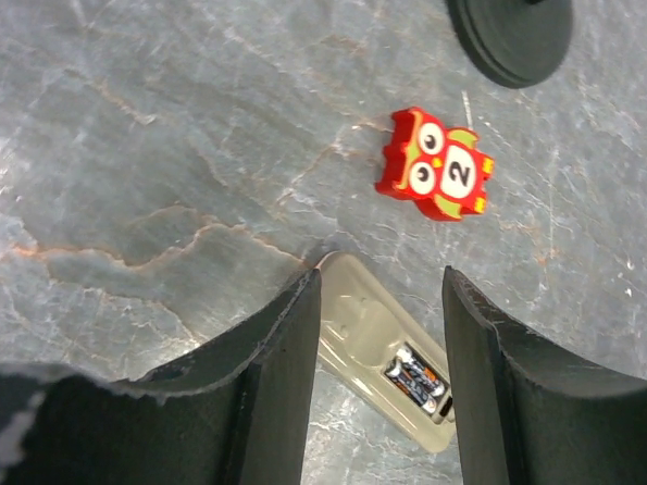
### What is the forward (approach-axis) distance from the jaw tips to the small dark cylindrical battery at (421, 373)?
2 cm ahead.

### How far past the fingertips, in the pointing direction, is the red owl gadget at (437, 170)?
Something like 11 cm.

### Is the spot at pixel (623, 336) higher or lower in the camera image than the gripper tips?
The spot at pixel (623, 336) is lower in the camera image.

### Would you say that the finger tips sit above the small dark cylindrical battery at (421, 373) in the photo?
Yes.

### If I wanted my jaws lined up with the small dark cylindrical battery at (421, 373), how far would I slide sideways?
For the small dark cylindrical battery at (421, 373): 2 cm right.

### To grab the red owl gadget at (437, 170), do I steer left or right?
It's right for the red owl gadget at (437, 170).

